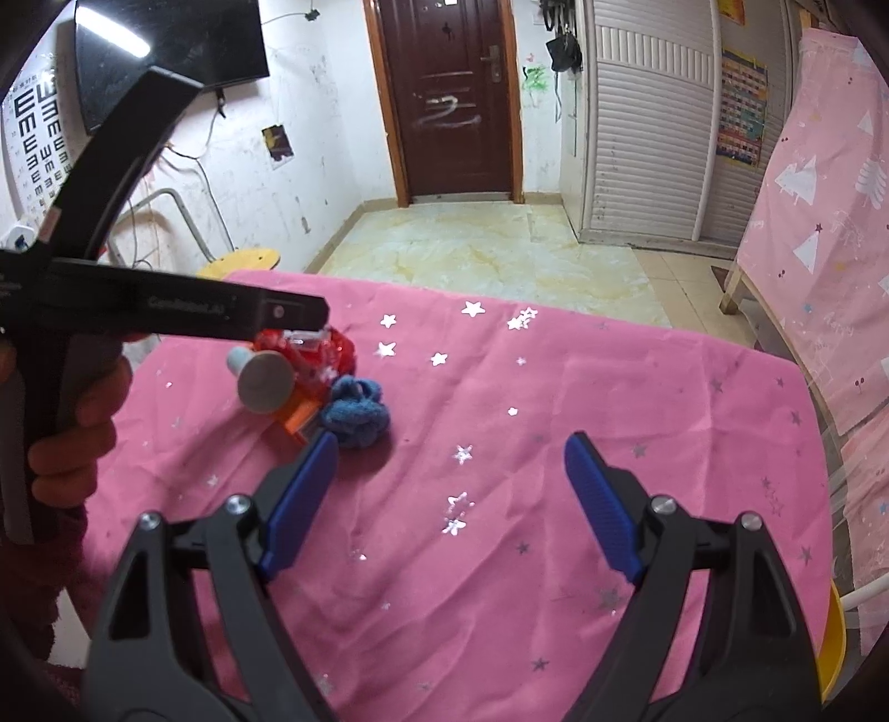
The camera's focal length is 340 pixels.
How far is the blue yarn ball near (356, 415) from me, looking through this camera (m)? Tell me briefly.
The blue yarn ball near (356, 415) lies at roughly 0.160 meters from the camera.

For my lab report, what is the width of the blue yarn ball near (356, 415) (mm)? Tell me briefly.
The physical width of the blue yarn ball near (356, 415) comes out to 32 millimeters.

